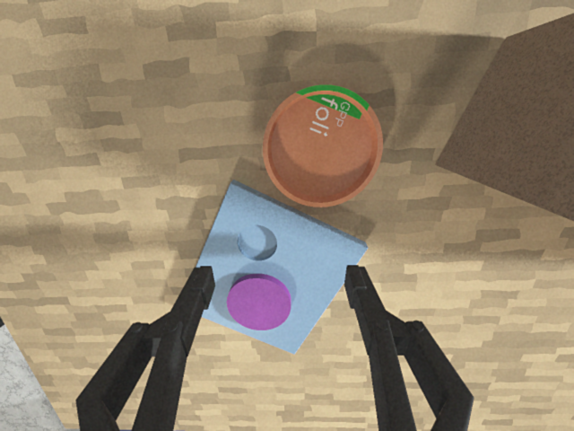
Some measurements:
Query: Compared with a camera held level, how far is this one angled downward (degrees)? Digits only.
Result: 68
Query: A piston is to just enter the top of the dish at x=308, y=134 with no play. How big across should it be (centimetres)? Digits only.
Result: 6.4
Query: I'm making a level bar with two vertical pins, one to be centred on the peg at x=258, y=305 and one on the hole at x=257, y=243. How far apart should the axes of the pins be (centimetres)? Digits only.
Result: 4.8
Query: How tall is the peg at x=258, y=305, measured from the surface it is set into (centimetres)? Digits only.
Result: 0.6
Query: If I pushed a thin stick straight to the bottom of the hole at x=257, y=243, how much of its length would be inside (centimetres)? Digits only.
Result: 0.4
